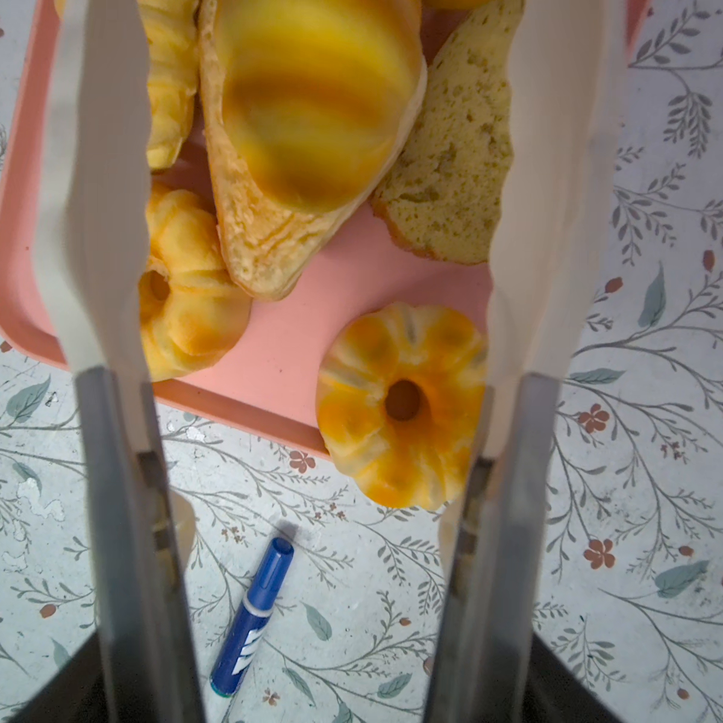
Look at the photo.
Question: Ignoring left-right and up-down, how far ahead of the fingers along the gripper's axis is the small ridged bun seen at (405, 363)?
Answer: roughly 3.5 inches

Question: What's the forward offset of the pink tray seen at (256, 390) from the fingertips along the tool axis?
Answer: roughly 5.0 inches

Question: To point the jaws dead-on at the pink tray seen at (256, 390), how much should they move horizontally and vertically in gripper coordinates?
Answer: 1.2 inches left, 1.1 inches down

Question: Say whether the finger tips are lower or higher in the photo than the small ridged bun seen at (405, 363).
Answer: lower

